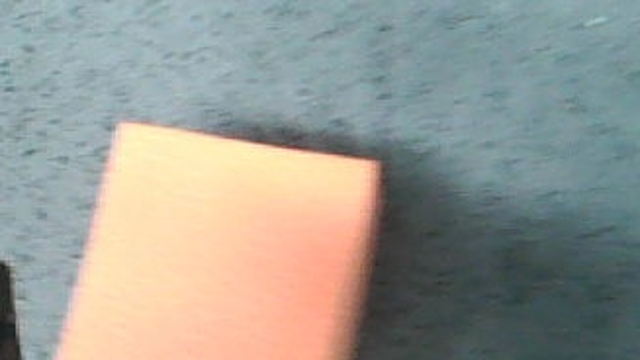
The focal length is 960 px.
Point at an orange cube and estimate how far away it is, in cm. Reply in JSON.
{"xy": [222, 284], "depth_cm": 20.6}
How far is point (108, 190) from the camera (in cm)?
21.4
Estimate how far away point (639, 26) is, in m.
0.282
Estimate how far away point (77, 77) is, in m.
0.287
